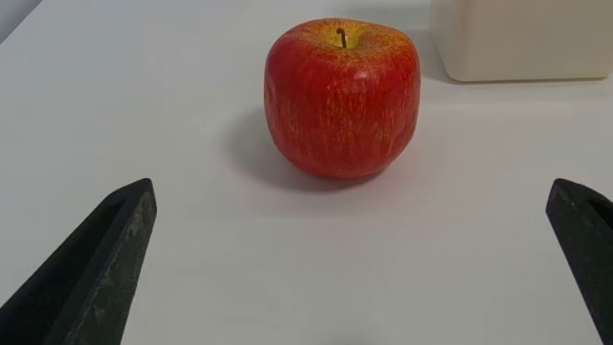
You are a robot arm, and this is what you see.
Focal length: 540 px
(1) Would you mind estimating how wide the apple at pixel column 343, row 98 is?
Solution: About 0.071 metres.
